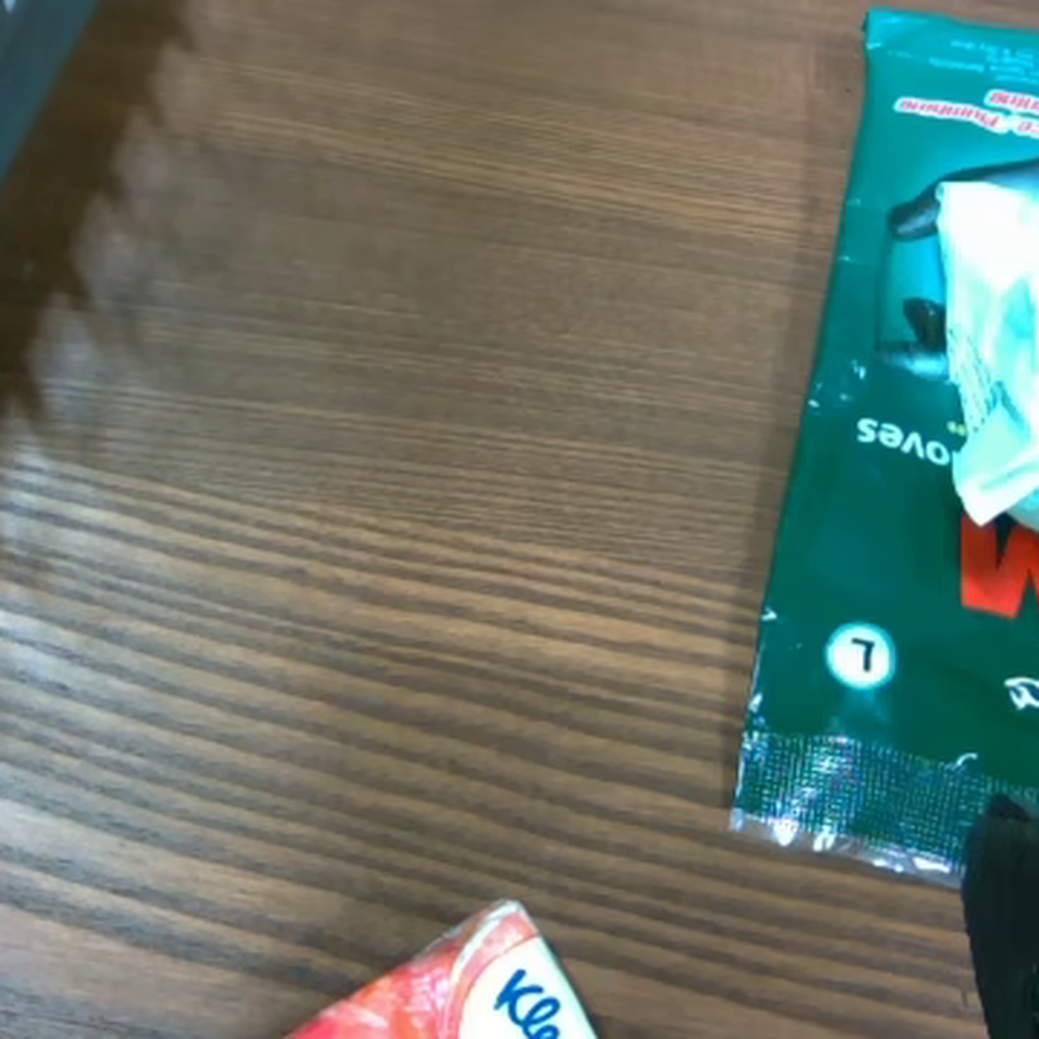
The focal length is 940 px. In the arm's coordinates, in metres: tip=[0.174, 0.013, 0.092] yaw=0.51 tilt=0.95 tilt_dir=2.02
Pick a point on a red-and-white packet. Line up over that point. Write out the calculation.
Red-and-white packet: pixel (480, 991)
Going straight down, the gripper lands at: (425, 936)
Error right in the image: about 0.010 m
Error up in the image: about -0.011 m
Image right, in the arm's axes = (cos(yaw), sin(yaw)) = (cos(0.51), sin(0.51)) = (0.873, 0.488)
Image up, in the arm's axes = (-sin(yaw), cos(yaw)) = (-0.488, 0.873)
Move = error right * image right + error up * image up = 0.010 * (0.873, 0.488) + (-0.011) * (-0.488, 0.873) = (0.014, -0.005) m
New position = tip + move = (0.174, 0.013) + (0.014, -0.005) = (0.188, 0.008) m
Length of the move = sqrt(0.014^2 + (-0.005)^2) = 0.015 m
Lined up before the move (within 0.02 m)? 0.015 < 0.02, so yes
